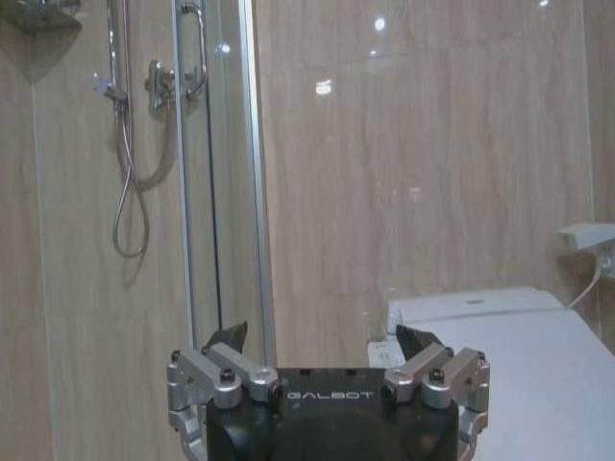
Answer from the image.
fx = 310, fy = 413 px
Work out how far the spot at pixel <513, 215> is from the camera's viewpoint. Report lengths in mm. Digits only.
1021
The spot at pixel <329, 330> is how far from the camera, in mm? Digits only.
1073
Q: distance between the spot at pixel <60, 129> and the spot at pixel <148, 116>, in mm? Digits only.
375
How far is the spot at pixel <148, 116> from where the picture was taken, in mm? Digits only.
1149
What distance is the spot at pixel <438, 78> from the camera at, in mm? Digits only.
1073
